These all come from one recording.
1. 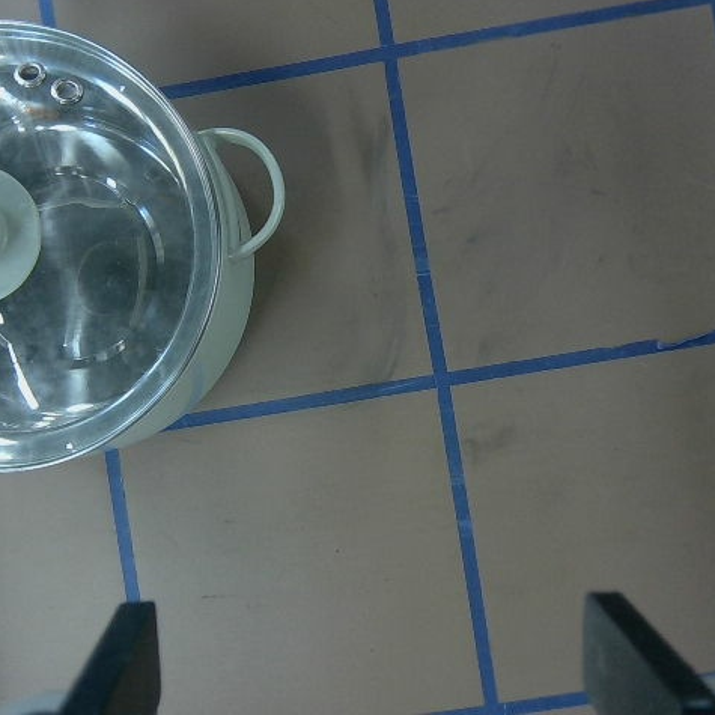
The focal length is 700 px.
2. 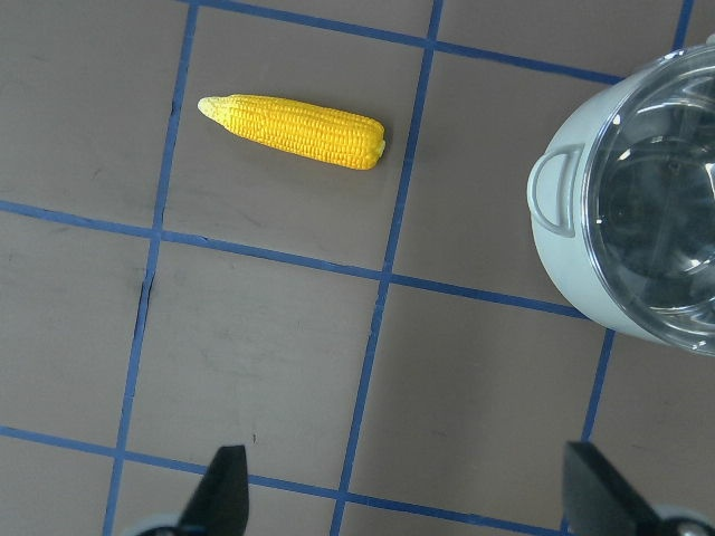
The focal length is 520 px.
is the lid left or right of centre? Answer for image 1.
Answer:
left
